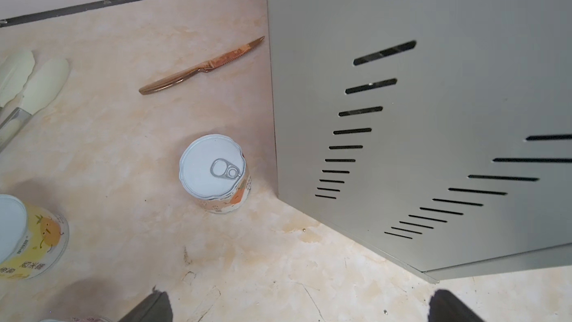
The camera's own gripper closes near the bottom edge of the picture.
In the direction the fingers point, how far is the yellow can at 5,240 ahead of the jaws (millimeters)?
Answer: 147 mm.
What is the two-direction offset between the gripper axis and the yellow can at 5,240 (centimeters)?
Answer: Left 28.4 cm, then down 10.5 cm.
